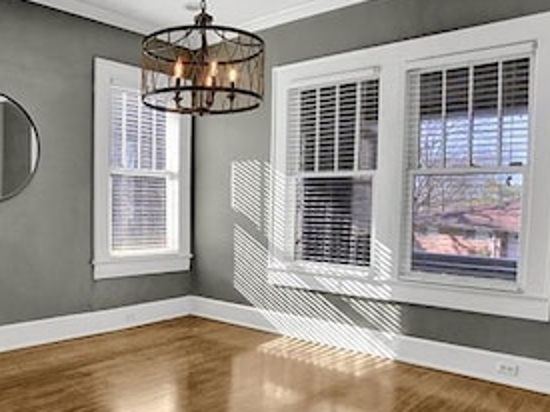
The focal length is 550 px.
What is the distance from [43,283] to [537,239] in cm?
369

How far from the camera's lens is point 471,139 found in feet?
13.8

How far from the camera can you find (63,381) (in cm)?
349

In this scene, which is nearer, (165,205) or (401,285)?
(401,285)

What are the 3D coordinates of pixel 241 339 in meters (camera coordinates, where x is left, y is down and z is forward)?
(0.33, 1.22, 4.91)

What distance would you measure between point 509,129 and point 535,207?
0.56m

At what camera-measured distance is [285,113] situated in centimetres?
514

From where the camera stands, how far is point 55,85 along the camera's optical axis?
14.6 feet

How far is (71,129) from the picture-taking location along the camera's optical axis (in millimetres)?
4588

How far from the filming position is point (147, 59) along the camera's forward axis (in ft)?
9.15

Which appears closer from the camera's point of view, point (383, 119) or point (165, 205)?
point (383, 119)

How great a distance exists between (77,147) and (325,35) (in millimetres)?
2344

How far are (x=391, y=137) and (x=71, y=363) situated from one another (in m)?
3.01

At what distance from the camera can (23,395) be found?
3190 millimetres

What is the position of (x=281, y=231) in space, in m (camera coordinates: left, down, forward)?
(-0.02, 0.24, 5.11)

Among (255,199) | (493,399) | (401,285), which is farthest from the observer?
(255,199)

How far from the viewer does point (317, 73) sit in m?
4.92

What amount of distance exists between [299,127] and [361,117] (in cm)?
62

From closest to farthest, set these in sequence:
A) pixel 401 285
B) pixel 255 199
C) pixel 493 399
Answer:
pixel 493 399 < pixel 401 285 < pixel 255 199

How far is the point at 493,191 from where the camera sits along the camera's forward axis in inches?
162

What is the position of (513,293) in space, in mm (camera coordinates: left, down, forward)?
(-1557, 605, 3974)

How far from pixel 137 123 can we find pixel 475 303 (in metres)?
3.31
